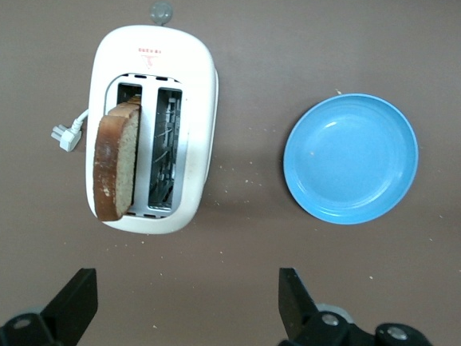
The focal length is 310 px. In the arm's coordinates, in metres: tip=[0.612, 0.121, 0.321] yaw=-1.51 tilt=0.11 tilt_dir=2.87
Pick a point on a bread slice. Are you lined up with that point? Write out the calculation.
Bread slice: pixel (118, 130)
Going straight down, the gripper lands at: (204, 184)
Gap right in the image: about -0.067 m
Gap up in the image: about 0.067 m
Image right, in the arm's axes = (cos(yaw), sin(yaw)) = (cos(-1.51), sin(-1.51)) = (0.061, -0.998)
Image up, in the arm's axes = (-sin(yaw), cos(yaw)) = (0.998, 0.061)
Move = gap right * image right + gap up * image up = -0.067 * (0.061, -0.998) + 0.067 * (0.998, 0.061) = (0.063, 0.071) m
Target = tip + move = (0.612, 0.121) + (0.063, 0.071) = (0.675, 0.192) m
Length of the move = sqrt(0.063^2 + 0.071^2) = 0.095 m
Lined up (within 0.02 m)? 0.095 >= 0.02, so no
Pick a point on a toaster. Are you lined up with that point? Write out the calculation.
Toaster: pixel (160, 65)
Going straight down, the gripper lands at: (204, 184)
Gap right in the image: about -0.041 m
Gap up in the image: about 0.125 m
Image right, in the arm's axes = (cos(yaw), sin(yaw)) = (cos(-1.51), sin(-1.51)) = (0.061, -0.998)
Image up, in the arm's axes = (-sin(yaw), cos(yaw)) = (0.998, 0.061)
Move = gap right * image right + gap up * image up = -0.041 * (0.061, -0.998) + 0.125 * (0.998, 0.061) = (0.122, 0.049) m
Target = tip + move = (0.612, 0.121) + (0.122, 0.049) = (0.734, 0.170) m
Length of the move = sqrt(0.122^2 + 0.049^2) = 0.131 m
Lined up (within 0.02 m)? 0.131 >= 0.02, so no
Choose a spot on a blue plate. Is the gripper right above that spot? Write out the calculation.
Blue plate: pixel (352, 152)
Going straight down, the gripper lands at: (204, 184)
Gap right in the image: about 0.221 m
Gap up in the image: about 0.007 m
Image right, in the arm's axes = (cos(yaw), sin(yaw)) = (cos(-1.51), sin(-1.51)) = (0.061, -0.998)
Image up, in the arm's axes = (-sin(yaw), cos(yaw)) = (0.998, 0.061)
Move = gap right * image right + gap up * image up = 0.221 * (0.061, -0.998) + 0.007 * (0.998, 0.061) = (0.020, -0.220) m
Target = tip + move = (0.612, 0.121) + (0.020, -0.220) = (0.632, -0.099) m
Length of the move = sqrt(0.020^2 + (-0.220)^2) = 0.221 m
Lined up (within 0.02 m)? 0.221 >= 0.02, so no
